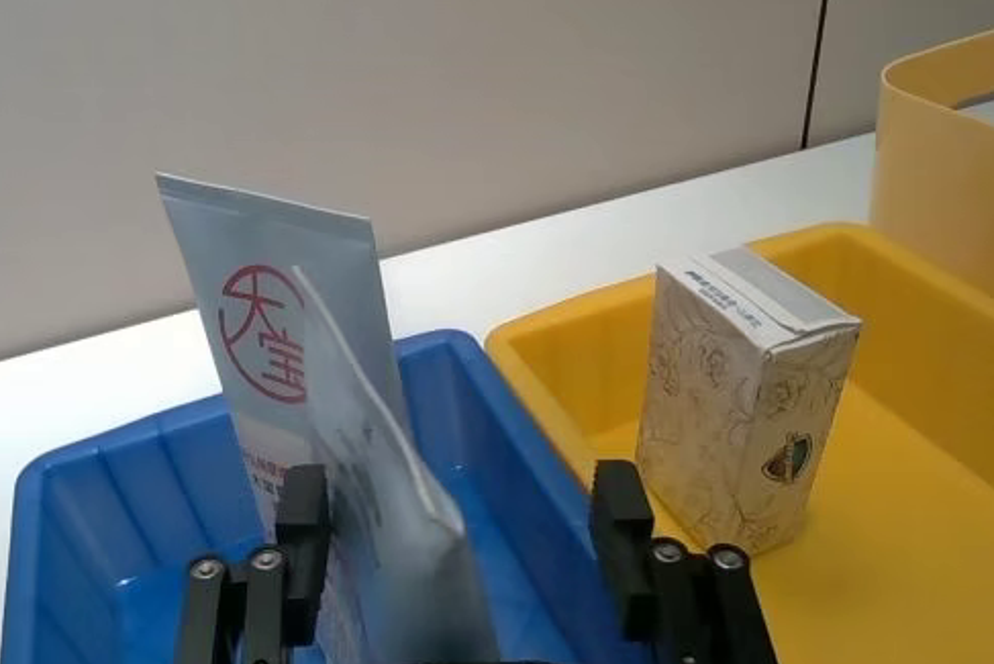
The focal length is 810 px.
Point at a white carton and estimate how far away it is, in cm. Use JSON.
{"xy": [750, 364], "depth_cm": 24.3}
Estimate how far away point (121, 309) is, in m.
0.480
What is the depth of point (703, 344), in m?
0.265
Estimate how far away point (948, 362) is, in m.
0.312
